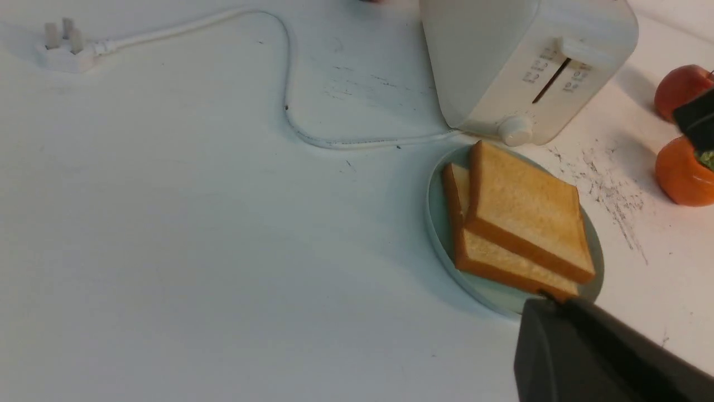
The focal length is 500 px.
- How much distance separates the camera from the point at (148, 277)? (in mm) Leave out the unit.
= 325
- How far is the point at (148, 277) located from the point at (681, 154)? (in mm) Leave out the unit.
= 606
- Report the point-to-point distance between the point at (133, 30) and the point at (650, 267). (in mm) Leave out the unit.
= 572
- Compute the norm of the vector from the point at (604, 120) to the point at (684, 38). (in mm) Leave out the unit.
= 468
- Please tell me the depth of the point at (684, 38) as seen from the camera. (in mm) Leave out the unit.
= 994
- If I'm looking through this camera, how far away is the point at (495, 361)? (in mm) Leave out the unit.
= 402
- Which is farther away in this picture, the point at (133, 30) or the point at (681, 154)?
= point at (681, 154)
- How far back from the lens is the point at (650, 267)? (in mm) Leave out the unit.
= 559
